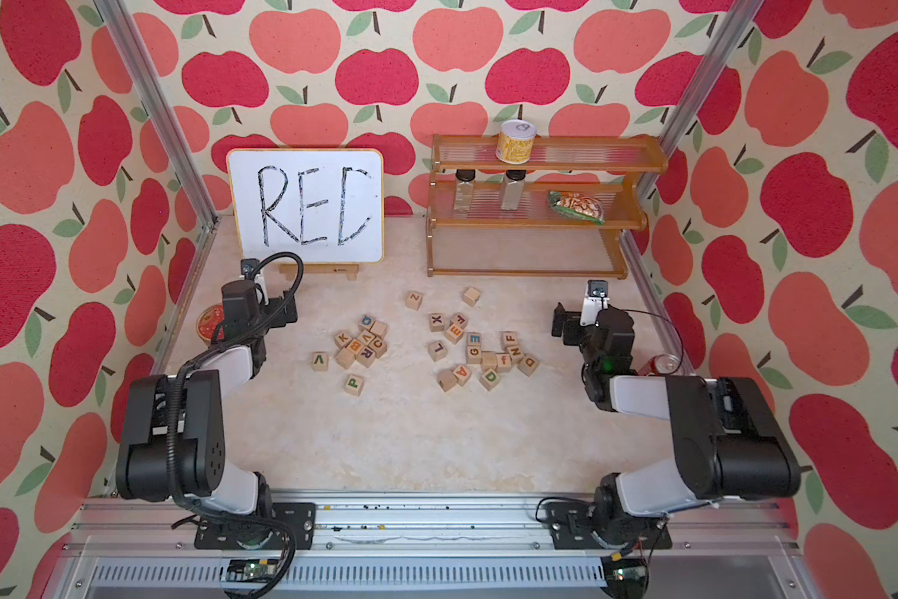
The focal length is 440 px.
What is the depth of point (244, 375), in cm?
65.7
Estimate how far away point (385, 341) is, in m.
0.981
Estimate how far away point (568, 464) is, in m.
0.822
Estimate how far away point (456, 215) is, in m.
1.053
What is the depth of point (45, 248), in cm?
68.3
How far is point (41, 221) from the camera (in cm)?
67.7
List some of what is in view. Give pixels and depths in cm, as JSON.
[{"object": "plain wooden block near A", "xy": [446, 380], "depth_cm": 90.9}, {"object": "green snack packet", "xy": [582, 206], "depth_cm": 96.5}, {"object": "wooden two-tier shelf", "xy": [576, 181], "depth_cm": 117.1}, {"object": "wooden block letter P", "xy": [353, 384], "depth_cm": 88.9}]
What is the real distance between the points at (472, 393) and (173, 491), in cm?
61.2
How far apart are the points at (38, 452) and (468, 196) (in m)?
0.903
